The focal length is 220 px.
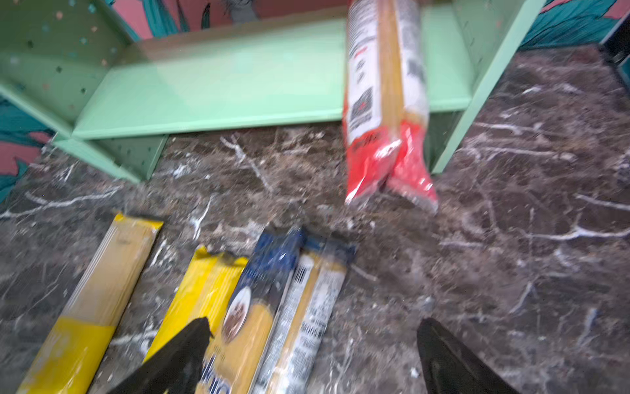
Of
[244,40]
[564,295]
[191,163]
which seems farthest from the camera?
[191,163]

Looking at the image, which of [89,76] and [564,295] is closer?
[564,295]

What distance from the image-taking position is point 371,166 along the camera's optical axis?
0.17m

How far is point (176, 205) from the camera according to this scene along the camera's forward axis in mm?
375

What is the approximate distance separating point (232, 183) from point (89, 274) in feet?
0.76

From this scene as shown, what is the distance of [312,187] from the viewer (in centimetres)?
34.6

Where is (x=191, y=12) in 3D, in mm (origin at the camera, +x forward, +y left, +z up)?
(441, 241, 358)

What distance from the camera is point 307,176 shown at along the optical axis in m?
0.35

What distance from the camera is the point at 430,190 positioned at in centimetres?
16.7

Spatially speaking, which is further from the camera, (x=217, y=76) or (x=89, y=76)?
(x=89, y=76)

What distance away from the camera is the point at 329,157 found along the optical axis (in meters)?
0.36

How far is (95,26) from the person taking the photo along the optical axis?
0.33m

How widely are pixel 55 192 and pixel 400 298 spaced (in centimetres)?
65.6

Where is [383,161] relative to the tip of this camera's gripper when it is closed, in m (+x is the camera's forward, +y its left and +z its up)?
(0.069, -0.054, 0.080)

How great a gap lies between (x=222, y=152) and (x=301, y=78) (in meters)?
0.22

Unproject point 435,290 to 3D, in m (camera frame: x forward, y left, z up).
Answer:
(0.258, -0.143, -0.094)

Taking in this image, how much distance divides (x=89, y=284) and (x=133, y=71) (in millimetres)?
298

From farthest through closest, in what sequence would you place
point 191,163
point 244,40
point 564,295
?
point 191,163 > point 244,40 > point 564,295

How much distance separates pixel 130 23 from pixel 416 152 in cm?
64.7

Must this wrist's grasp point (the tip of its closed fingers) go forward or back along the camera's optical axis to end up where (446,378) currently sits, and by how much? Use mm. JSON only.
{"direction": "back", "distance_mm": 22}

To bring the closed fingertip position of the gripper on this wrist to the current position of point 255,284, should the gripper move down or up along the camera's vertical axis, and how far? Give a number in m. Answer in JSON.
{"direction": "down", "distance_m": 0.034}

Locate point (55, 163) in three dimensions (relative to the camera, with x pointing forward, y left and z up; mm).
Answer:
(482, 561, 84)

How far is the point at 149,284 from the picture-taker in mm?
321

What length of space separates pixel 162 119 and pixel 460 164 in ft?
1.33

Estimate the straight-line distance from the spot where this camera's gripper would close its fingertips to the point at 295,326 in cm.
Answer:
15.8

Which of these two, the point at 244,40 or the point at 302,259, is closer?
the point at 302,259

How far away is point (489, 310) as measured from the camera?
24.0 cm
